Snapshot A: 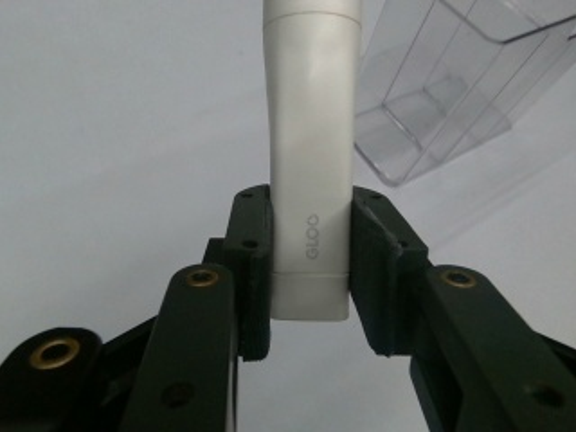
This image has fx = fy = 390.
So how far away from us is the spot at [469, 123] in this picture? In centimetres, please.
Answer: 21.1 centimeters
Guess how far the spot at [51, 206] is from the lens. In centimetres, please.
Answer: 19.3 centimeters
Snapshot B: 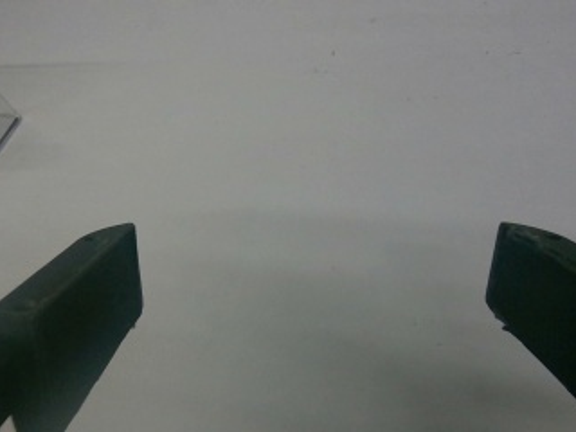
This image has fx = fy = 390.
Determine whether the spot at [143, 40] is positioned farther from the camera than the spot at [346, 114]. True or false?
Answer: true
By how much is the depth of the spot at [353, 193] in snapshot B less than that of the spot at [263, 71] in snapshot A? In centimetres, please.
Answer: 10.9 centimeters
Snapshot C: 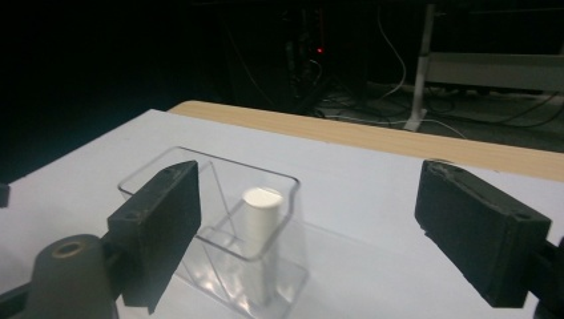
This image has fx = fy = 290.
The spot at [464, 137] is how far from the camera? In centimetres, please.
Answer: 141.6 centimeters
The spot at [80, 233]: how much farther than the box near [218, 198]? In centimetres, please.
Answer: 7.1 centimeters
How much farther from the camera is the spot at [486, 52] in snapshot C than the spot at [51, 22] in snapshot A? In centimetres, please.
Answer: 114.7 centimeters
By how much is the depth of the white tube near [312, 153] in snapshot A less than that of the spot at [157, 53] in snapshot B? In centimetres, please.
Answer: 14.9 centimeters
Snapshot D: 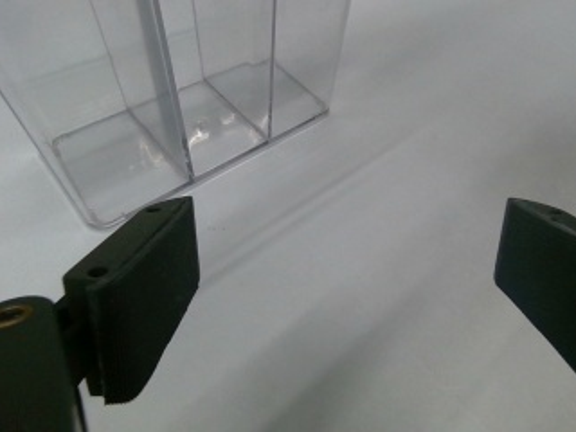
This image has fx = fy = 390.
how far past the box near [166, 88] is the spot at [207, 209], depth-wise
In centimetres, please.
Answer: 3.7 centimeters
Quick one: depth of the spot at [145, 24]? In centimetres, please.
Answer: 10.8 centimeters
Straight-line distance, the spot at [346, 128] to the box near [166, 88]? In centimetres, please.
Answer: 9.8 centimeters
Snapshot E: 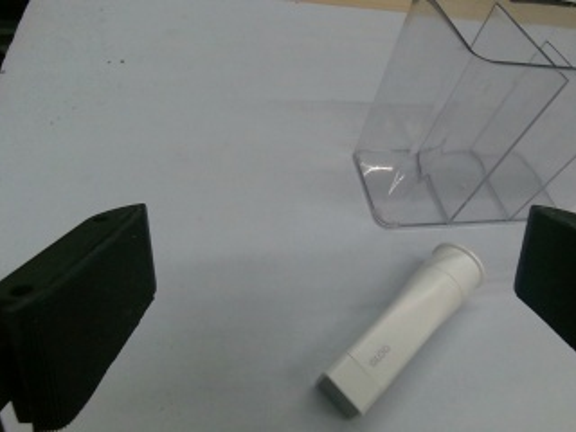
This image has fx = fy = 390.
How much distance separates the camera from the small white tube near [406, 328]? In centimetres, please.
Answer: 16.1 centimeters
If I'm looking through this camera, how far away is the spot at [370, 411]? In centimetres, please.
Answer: 15.2 centimeters
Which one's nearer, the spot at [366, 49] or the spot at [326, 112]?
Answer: the spot at [326, 112]
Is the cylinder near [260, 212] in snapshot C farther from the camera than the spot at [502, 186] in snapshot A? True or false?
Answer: false
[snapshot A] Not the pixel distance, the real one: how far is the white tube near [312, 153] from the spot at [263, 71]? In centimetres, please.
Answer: 20.5 centimeters
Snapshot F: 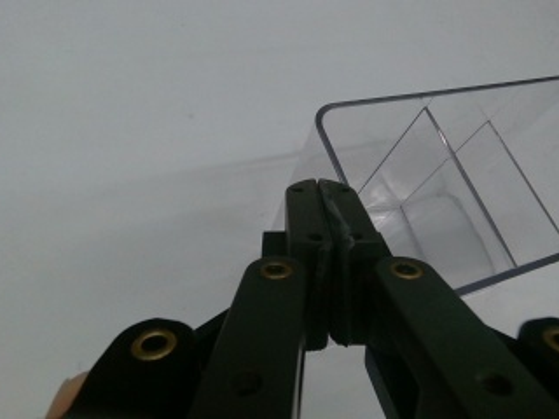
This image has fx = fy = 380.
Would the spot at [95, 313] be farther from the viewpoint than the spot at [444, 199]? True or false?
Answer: false
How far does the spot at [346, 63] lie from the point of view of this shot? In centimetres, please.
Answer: 26.5 centimeters
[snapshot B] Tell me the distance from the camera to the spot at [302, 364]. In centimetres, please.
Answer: 12.8 centimeters
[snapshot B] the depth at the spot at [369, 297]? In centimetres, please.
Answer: 13.8 centimeters
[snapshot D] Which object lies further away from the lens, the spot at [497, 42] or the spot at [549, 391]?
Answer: the spot at [497, 42]
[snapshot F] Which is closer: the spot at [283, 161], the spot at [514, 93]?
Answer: the spot at [514, 93]
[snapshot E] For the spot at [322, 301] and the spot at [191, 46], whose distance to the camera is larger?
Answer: the spot at [191, 46]
